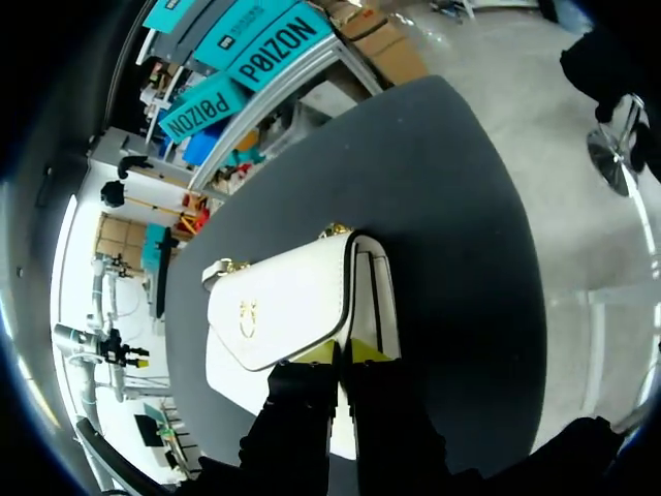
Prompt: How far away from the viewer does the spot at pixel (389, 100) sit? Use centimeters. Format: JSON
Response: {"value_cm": 18.8}

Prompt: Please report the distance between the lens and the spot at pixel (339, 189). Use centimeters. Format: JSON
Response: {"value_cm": 20.4}

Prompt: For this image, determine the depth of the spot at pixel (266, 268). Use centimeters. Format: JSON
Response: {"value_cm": 17.1}

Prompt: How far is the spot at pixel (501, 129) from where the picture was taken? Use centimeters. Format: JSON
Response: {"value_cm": 69.0}

